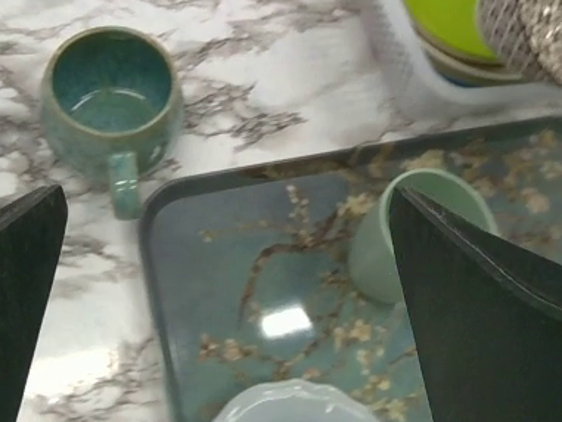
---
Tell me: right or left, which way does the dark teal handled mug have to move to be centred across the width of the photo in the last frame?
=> Right.
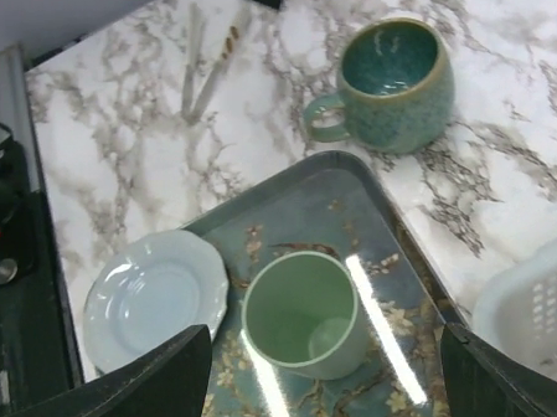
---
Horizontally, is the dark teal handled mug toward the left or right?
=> Right.
